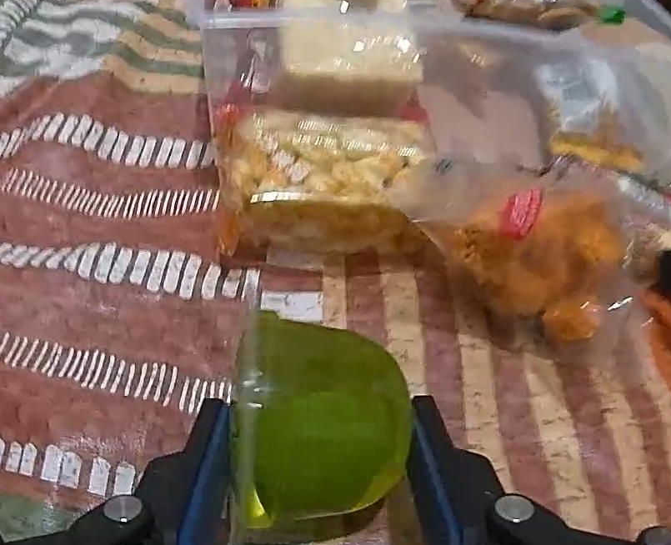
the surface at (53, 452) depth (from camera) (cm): 12
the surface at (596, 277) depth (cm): 15
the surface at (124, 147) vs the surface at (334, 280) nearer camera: surface at (334, 280)
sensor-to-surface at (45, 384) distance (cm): 13
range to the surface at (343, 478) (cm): 10
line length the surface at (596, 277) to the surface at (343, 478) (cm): 10
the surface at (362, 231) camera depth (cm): 17
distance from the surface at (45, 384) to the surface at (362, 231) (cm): 11
